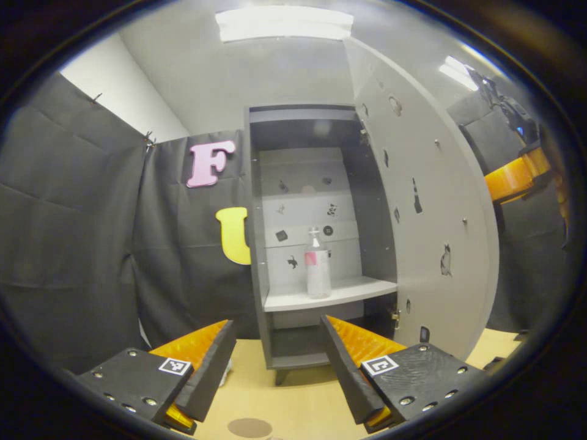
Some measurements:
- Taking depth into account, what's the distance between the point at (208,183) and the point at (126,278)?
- 76.7cm
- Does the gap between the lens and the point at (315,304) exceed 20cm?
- yes
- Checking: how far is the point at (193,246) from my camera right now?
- 90.4cm
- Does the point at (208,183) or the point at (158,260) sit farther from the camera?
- the point at (208,183)
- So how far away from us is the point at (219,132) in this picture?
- 114.0cm
